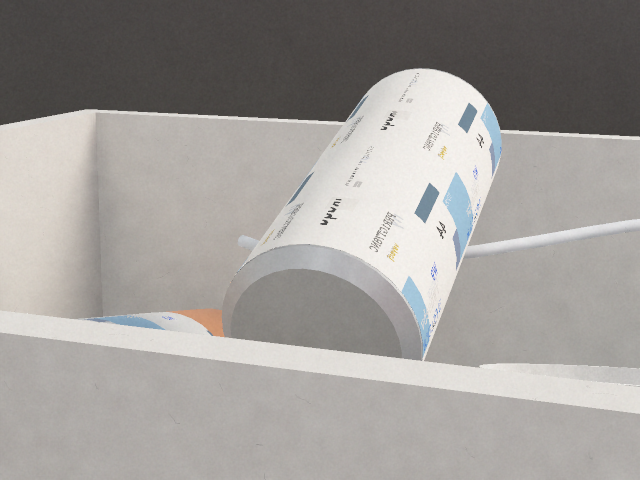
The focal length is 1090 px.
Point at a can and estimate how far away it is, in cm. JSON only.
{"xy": [374, 225], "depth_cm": 27.6}
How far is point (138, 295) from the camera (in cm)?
50.4
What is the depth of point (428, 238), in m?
0.287
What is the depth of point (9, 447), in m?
0.181
